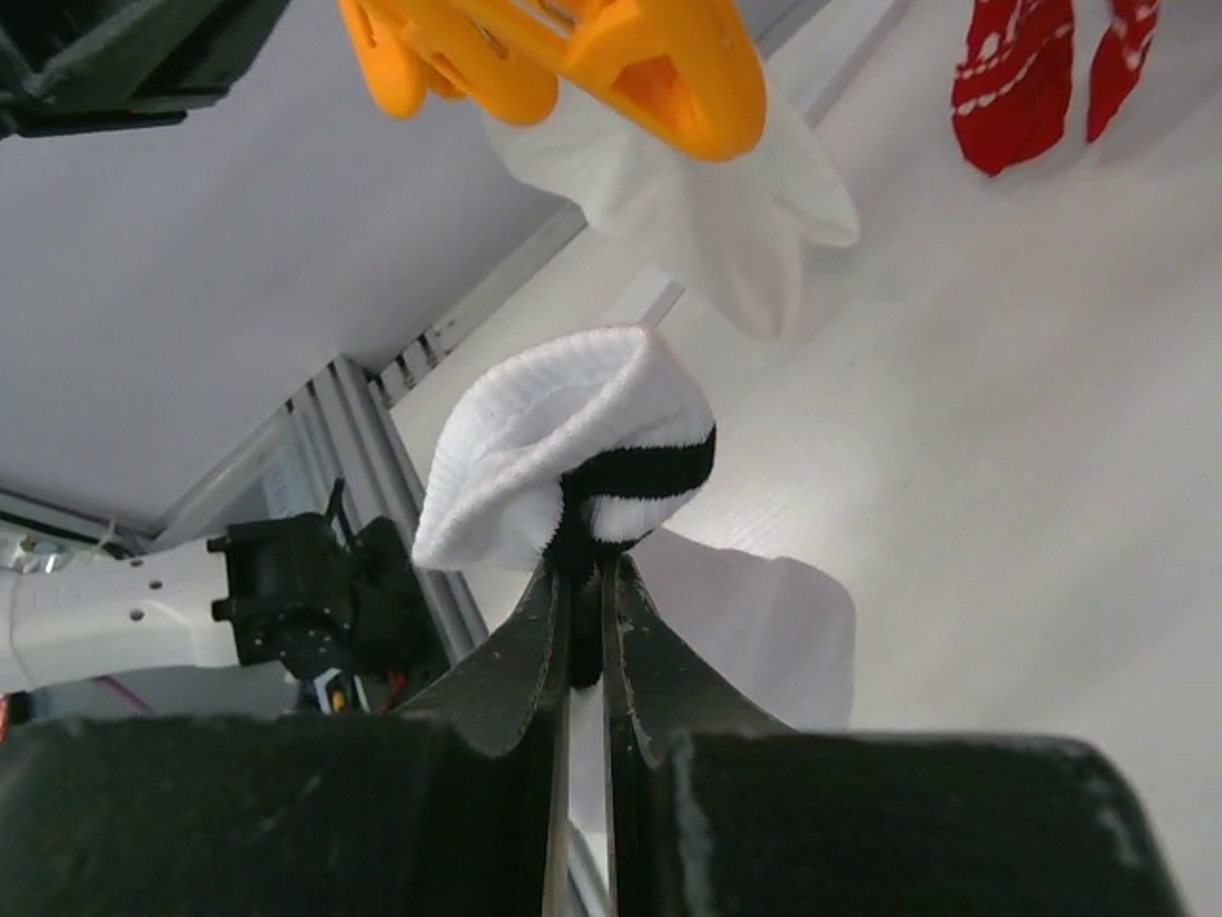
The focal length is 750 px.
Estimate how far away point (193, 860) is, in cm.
3.0
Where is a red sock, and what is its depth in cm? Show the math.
Position in the image: (1121, 52)
Endpoints: (1093, 61), (1138, 75)
Size in pixels = sqrt((1138 - 1093)**2 + (75 - 61)**2) = 47 px
Actual size ~ 2.6 cm
Distance = focal length * actual size / size in pixels = 750 * 2.6 / 47 = 41.5 cm
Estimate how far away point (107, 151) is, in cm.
53.8
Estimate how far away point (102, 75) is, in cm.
16.4
